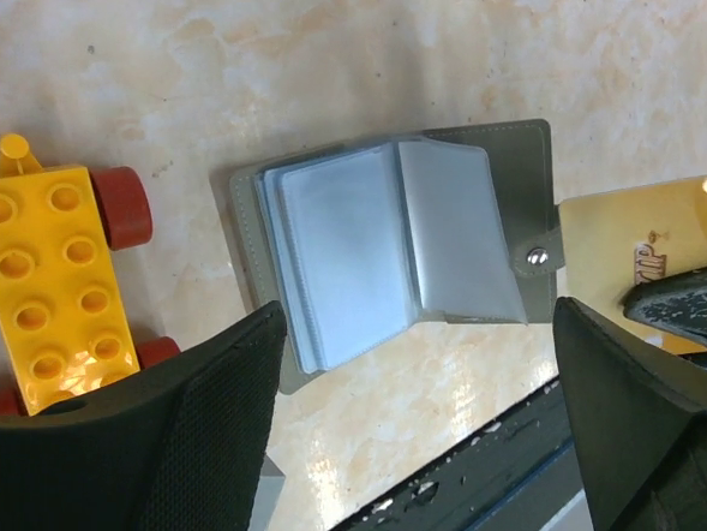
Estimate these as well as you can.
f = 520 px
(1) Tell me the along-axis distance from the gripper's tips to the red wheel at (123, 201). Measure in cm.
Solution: About 3.4 cm.
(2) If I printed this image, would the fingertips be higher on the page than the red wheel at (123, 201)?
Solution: No.
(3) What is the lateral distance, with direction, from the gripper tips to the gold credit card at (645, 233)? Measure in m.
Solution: Right: 0.068 m.
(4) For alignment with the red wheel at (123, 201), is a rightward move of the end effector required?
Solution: No.
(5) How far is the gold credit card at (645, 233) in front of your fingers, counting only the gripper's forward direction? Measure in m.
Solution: About 0.023 m.
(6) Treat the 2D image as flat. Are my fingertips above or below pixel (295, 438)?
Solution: Above.
